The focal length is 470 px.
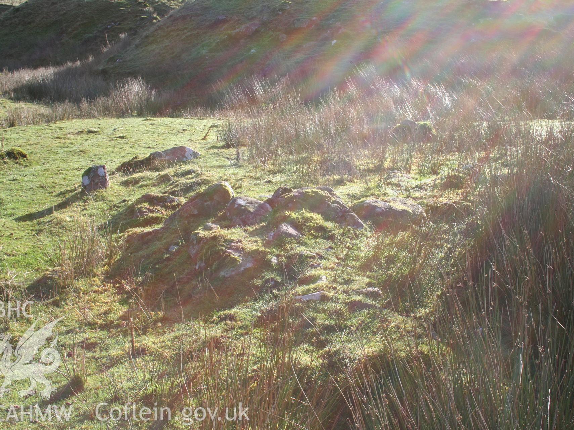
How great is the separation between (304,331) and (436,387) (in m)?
1.00

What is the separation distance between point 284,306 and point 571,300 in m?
1.29

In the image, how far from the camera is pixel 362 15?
1934 cm

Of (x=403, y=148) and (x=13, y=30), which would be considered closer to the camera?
(x=403, y=148)

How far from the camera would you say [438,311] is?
7.82ft

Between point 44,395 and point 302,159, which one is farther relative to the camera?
point 302,159

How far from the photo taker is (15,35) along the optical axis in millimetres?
33270

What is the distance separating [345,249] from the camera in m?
3.47

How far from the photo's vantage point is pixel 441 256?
3005 mm

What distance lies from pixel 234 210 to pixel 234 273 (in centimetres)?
90

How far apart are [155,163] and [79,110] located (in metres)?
7.56

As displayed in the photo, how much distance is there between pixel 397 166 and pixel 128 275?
10.8ft

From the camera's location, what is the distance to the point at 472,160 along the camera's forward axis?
184 inches

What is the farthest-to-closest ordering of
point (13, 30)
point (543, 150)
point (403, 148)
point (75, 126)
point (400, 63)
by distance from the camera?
point (13, 30), point (400, 63), point (75, 126), point (403, 148), point (543, 150)

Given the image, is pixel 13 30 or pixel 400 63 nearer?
pixel 400 63

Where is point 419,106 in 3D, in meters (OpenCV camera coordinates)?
(2.30, -1.89, 8.06)

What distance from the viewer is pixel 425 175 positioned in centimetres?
515

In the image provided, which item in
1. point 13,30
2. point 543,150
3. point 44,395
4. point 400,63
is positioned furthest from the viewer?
point 13,30

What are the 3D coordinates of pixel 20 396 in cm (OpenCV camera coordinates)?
(-131, 89, 232)

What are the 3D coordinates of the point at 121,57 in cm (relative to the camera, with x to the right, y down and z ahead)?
(-810, -772, 2292)

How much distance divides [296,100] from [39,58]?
90.3ft

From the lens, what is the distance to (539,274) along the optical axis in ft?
7.96

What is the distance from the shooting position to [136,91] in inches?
556
